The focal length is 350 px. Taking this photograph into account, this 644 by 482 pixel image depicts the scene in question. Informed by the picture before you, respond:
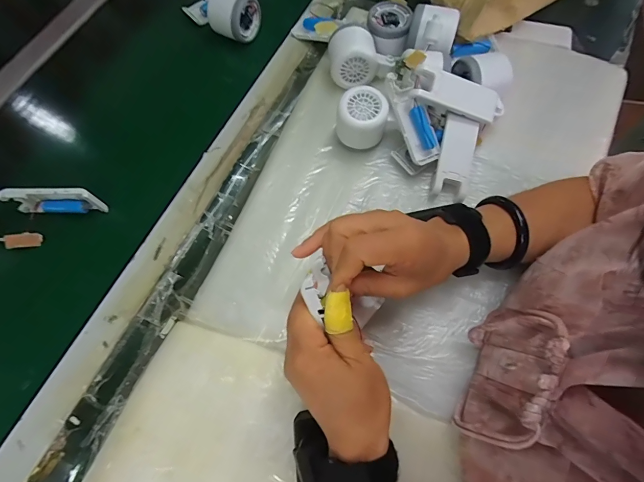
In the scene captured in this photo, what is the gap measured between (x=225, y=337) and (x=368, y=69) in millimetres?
352

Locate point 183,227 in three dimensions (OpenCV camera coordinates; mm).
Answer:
(-160, -16, 405)

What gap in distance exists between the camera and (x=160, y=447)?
1.024 ft

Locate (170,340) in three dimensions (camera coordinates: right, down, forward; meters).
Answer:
(-0.151, 0.100, 0.351)

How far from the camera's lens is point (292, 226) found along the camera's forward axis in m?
0.404

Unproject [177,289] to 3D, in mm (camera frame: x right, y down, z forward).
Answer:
(-157, 53, 380)

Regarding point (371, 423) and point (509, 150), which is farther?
point (509, 150)

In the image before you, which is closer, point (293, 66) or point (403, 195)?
point (403, 195)

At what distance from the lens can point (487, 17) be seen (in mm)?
453

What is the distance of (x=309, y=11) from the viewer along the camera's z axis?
0.486 metres

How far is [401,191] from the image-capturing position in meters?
0.414

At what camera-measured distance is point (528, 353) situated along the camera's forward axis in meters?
0.266

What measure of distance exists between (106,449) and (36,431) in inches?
3.09

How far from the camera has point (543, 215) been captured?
0.336m

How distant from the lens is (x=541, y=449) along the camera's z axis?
0.755 ft

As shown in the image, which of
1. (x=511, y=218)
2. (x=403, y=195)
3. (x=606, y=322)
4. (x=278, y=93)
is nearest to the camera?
(x=606, y=322)

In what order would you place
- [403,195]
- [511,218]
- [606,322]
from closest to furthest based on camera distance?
[606,322]
[511,218]
[403,195]

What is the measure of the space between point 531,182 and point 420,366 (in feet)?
0.828

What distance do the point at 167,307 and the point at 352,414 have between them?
233 millimetres

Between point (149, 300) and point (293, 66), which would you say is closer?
point (149, 300)

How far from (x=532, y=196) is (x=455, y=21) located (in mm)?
234

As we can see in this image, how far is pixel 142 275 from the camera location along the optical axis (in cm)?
38.7

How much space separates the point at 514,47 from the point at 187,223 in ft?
1.620
